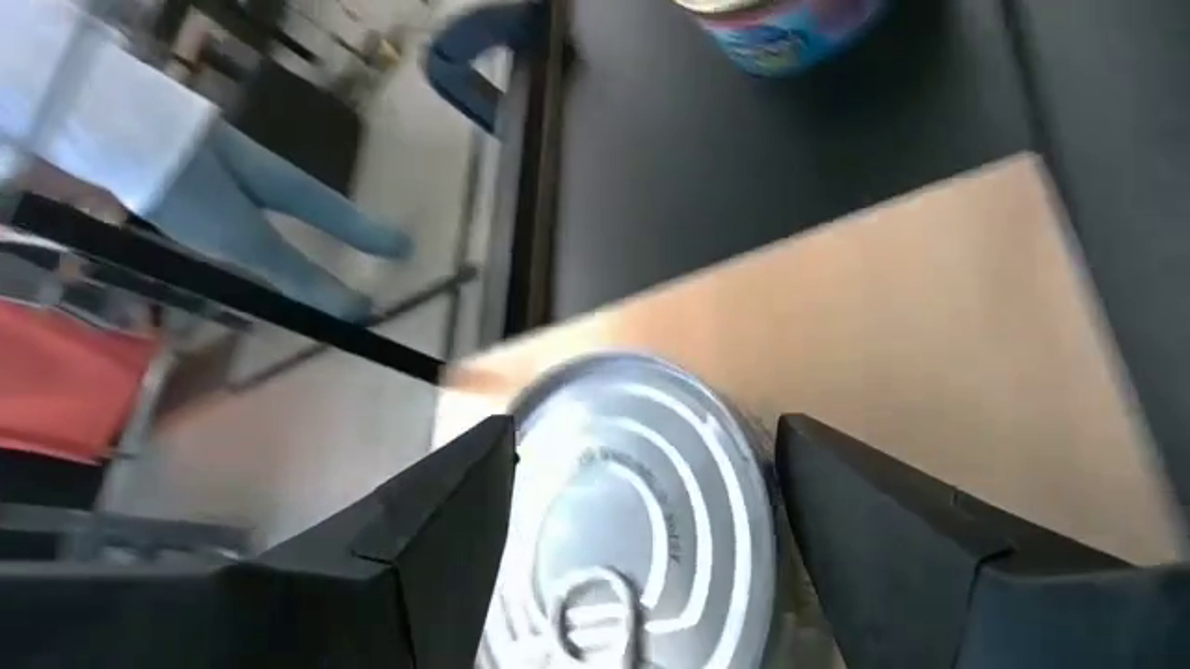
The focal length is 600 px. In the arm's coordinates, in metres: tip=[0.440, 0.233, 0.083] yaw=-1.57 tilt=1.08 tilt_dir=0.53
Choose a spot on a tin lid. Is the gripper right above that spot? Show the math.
Tin lid: at (638, 565)
Where the gripper would land: (665, 448)
Gap right in the picture ≈ -0.008 m
Gap up in the picture ≈ -0.020 m
Picture right, in the arm's axes = (cos(yaw), sin(yaw)) = (cos(-1.57), sin(-1.57)) = (0.001, -1.000)
Picture up, in the arm's axes = (-sin(yaw), cos(yaw)) = (1.000, 0.001)
Move = gap right × picture right + gap up × picture up = -0.008 × (0.001, -1.000) + (-0.020) × (1.000, 0.001) = (-0.020, 0.008) m
Goal = tip + move = (0.440, 0.233) + (-0.020, 0.008) = (0.420, 0.241) m
Length of the move = √((-0.020)² + 0.008²) = 0.022 m
Lined up (within 0.02 m)? 0.022 ≥ 0.02, so no
